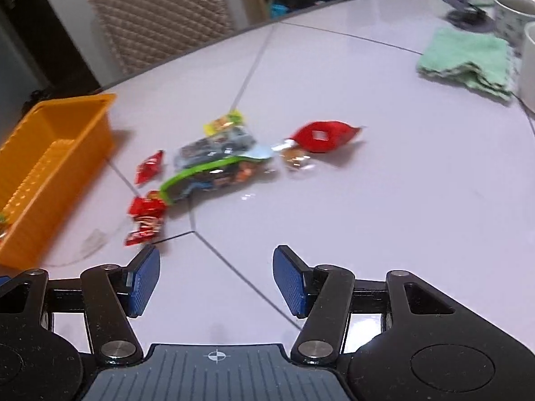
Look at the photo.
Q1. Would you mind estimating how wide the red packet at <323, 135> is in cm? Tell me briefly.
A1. About 2.8cm across.

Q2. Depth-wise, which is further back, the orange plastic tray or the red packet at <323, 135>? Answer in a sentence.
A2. It's the orange plastic tray.

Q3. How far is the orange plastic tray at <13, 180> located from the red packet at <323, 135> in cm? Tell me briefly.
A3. Roughly 46.3cm.

